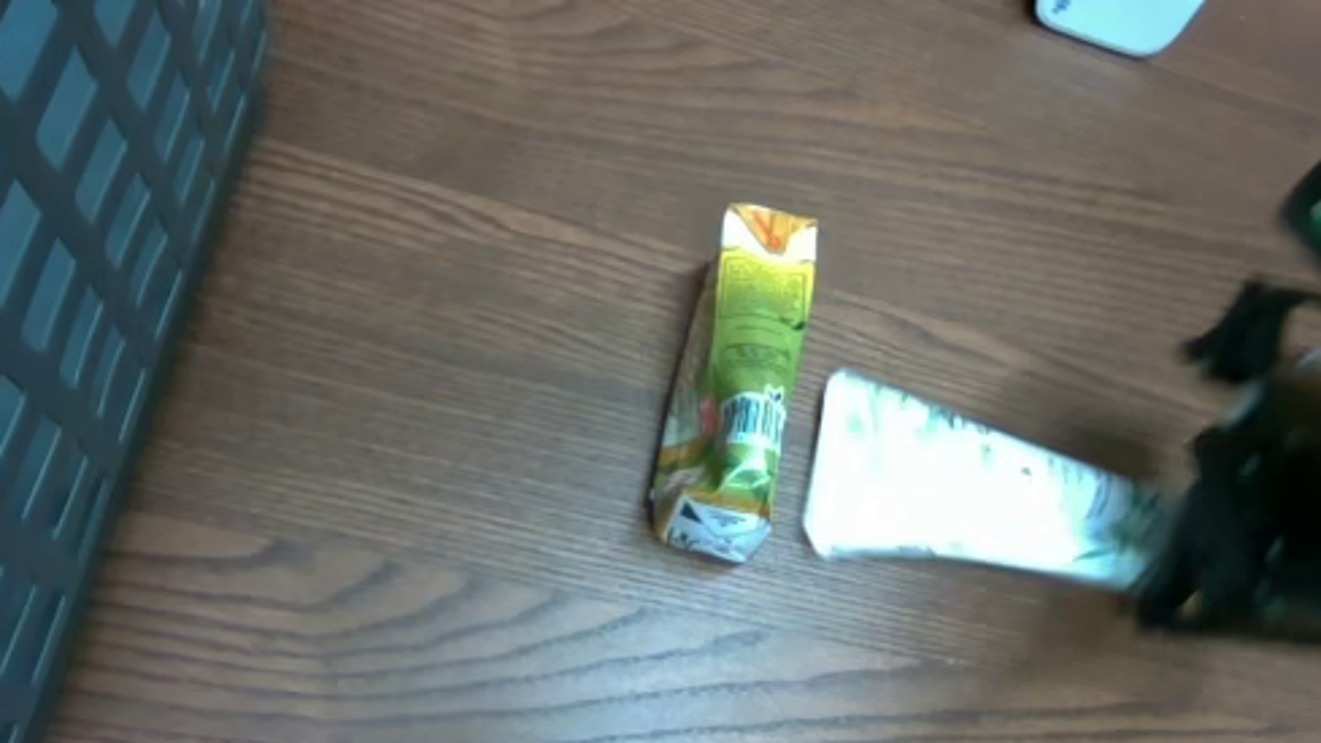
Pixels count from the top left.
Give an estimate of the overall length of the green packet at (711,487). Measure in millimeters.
141 millimeters
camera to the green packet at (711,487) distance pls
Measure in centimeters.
30.6 centimeters
